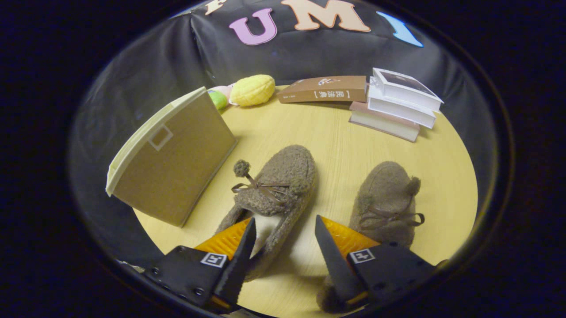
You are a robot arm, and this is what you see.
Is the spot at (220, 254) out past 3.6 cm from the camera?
yes
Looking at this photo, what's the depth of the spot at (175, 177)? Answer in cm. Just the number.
20.1
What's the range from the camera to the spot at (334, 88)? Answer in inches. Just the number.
12.4
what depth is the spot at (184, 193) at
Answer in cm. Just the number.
22.6
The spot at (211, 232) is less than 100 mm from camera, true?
no
